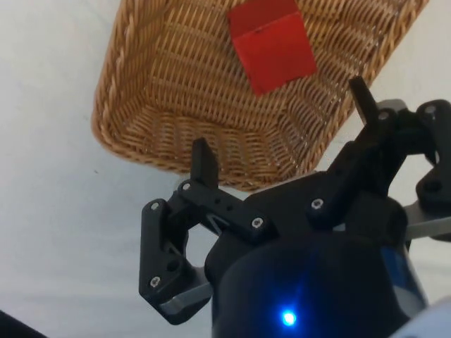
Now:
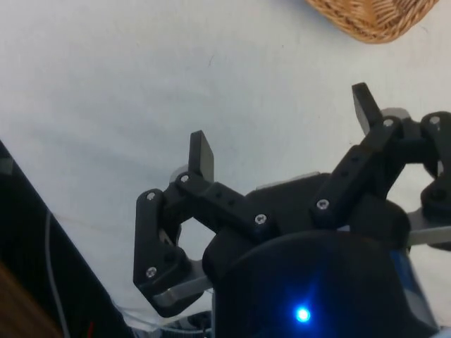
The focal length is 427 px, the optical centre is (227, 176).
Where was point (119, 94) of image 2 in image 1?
[81, 255]
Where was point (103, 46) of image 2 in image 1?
[51, 227]
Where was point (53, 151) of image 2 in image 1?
[45, 307]
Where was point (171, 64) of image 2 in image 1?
[117, 224]
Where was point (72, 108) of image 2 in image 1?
[47, 275]
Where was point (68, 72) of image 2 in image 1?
[30, 252]
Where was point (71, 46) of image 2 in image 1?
[24, 234]
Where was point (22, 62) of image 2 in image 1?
out of view
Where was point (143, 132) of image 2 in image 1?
[116, 276]
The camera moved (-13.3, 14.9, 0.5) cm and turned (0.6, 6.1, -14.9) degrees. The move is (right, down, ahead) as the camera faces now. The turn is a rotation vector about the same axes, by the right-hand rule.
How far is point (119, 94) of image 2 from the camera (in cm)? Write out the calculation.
In image 1: (81, 255)
Lens distortion: small
With the camera's turn undone = (81, 255) rotated by (-0.6, -6.1, 14.9) degrees = (11, 215)
Parallax in y = 215 - 94 = 121 px
Pixels from centre = 215 - 176 = 39 px
Depth = (focal length × move down - pixels from centre × move ahead) / parallax = (427 × 14.9 - 39 × 0.5) / 121 = (6362.3 - 19.5) / 121 = 6342.8 / 121 = 52.4 cm
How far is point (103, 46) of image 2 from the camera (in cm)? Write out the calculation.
In image 1: (51, 227)
Lens distortion: small
With the camera's turn undone = (51, 227) rotated by (-0.6, -6.1, 14.9) degrees = (-13, 179)
Parallax in y = 179 - 46 = 133 px
Pixels from centre = 179 - 176 = 3 px
Depth = (focal length × move down - pixels from centre × move ahead) / parallax = (427 × 14.9 - 3 × 0.5) / 133 = (6362.3 - 1.5) / 133 = 6360.8 / 133 = 47.8 cm
